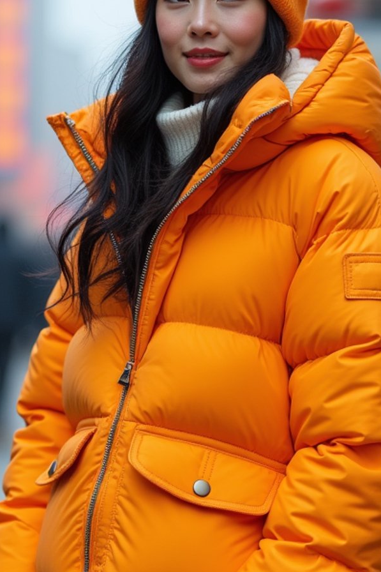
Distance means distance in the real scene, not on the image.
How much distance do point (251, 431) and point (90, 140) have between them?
25.4 inches

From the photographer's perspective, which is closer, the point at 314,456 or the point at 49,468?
the point at 314,456

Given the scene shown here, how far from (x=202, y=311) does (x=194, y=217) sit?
7.4 inches

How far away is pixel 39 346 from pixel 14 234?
13668 mm

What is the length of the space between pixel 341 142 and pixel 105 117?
467 mm

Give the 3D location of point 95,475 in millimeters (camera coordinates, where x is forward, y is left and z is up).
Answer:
(2204, 155, -307)

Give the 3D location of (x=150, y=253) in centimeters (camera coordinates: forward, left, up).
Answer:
(225, 7, 5)

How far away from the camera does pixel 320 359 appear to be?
2064 mm

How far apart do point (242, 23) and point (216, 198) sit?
0.99 feet

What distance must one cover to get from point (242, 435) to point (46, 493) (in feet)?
1.66

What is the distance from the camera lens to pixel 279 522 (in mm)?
2019

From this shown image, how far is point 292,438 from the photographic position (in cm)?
215

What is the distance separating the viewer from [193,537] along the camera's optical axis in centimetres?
208

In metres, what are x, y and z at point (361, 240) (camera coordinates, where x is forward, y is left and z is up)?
(2.10, -0.26, 0.07)

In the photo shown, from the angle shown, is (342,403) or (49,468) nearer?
(342,403)

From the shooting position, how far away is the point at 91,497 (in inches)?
85.7

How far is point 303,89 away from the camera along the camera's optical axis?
7.23 feet

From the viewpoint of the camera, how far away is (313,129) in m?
2.19

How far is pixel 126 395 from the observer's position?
2.21 m

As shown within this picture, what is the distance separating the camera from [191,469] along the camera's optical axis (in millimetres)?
2100
